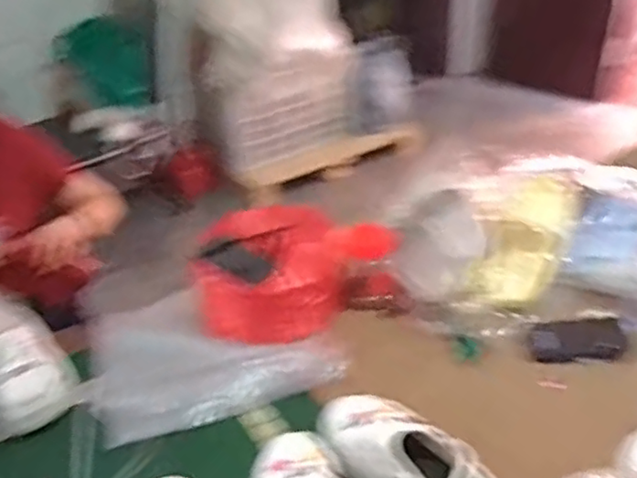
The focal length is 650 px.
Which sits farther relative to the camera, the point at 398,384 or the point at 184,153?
the point at 184,153

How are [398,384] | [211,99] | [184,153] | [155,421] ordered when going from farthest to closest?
1. [184,153]
2. [211,99]
3. [398,384]
4. [155,421]

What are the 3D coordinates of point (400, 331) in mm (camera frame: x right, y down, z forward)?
(139, 158, 1112)

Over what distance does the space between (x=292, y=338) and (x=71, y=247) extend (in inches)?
18.55

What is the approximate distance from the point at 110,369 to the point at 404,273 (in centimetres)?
52.2

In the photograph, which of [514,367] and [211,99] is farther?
[211,99]

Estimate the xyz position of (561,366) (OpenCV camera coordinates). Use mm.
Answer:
(394, 207, 1074)

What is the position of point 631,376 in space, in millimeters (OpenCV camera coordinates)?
(495, 218, 1056)

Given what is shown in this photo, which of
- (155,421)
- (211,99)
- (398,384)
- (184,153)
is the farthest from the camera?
(184,153)

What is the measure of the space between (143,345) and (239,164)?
5.677ft

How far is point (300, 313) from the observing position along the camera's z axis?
3.658 feet

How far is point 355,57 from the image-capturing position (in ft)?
8.88

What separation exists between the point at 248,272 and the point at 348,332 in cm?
22.0

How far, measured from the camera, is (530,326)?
110.6cm

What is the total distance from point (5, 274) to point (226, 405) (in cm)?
49.7

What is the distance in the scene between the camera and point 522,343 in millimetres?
1101

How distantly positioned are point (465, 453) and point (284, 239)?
0.54 m

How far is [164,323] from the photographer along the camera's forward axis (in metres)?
1.17

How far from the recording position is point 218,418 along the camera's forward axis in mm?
992

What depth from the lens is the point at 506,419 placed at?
41.65 inches

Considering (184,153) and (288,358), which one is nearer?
(288,358)

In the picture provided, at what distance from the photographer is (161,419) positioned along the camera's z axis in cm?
96.8

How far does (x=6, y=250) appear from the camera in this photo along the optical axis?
113.4cm
